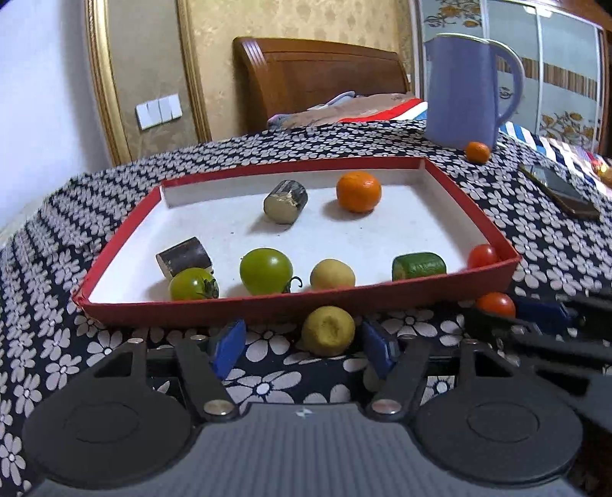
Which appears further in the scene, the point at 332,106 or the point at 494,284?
the point at 332,106

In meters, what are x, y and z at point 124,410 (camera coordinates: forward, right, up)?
(0.051, -0.043, -0.037)

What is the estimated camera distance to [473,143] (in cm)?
38.9

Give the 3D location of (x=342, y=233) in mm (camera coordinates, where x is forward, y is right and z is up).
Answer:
(249, 34, 18)

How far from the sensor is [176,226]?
0.285 metres

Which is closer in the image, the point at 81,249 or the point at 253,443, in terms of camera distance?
the point at 253,443

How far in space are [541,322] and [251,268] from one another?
0.188 m

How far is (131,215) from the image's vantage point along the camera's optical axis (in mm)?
252

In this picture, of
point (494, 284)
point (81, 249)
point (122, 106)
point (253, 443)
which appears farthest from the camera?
point (122, 106)

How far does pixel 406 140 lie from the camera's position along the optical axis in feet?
1.637

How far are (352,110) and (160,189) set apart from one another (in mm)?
1193

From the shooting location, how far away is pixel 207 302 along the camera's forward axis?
0.508 ft

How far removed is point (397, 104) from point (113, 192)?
1555 mm

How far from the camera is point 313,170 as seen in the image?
1.021 feet

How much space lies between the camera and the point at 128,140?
0.799 meters

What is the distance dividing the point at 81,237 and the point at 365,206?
36.3 centimetres

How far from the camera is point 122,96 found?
71.6cm

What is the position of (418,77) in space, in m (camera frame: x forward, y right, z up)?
(2.598, 1.305, 1.997)

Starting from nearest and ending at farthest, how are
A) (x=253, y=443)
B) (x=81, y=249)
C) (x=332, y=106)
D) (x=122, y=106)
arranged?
(x=253, y=443) < (x=81, y=249) < (x=122, y=106) < (x=332, y=106)

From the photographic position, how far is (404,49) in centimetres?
216.7

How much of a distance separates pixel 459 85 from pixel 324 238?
43.0 cm

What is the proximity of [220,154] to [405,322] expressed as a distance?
46.5 centimetres

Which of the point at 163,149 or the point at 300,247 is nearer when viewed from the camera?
the point at 300,247
